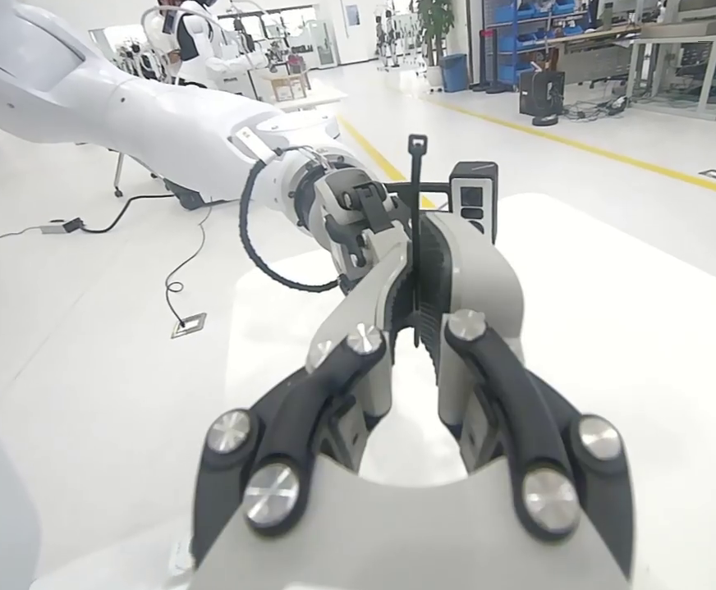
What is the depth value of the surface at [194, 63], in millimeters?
2262 millimeters
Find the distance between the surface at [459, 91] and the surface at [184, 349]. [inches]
186.3 inches
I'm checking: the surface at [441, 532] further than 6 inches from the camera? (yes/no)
No
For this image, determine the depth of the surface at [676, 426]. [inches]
11.4 inches
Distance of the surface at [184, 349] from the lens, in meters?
1.647 meters
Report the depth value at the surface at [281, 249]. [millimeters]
2101 millimeters
